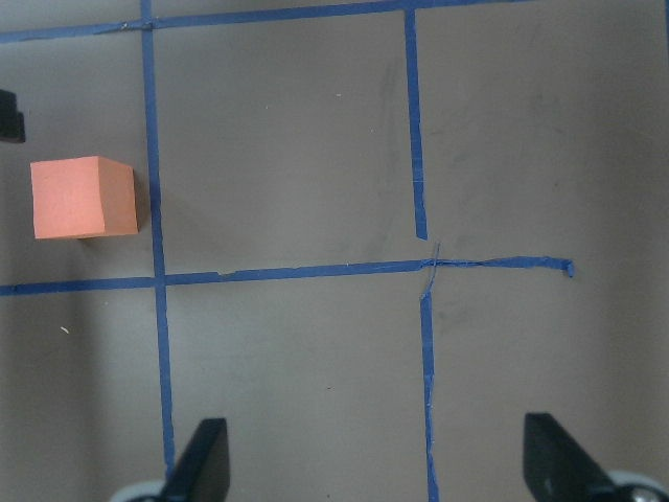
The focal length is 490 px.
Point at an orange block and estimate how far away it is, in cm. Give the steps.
Position in the image: (82, 196)
Opposite edges: (80, 158), (86, 236)
Span in the image = √((86 − 80)² + (236 − 158)²) = 78 px
Physical span ≈ 6.3 cm
Distance = focal length × physical span / span in the image = 490 × 6.3 / 78 = 39.6 cm
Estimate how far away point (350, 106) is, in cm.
44.3
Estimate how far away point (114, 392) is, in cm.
45.3
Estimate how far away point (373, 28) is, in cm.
44.1
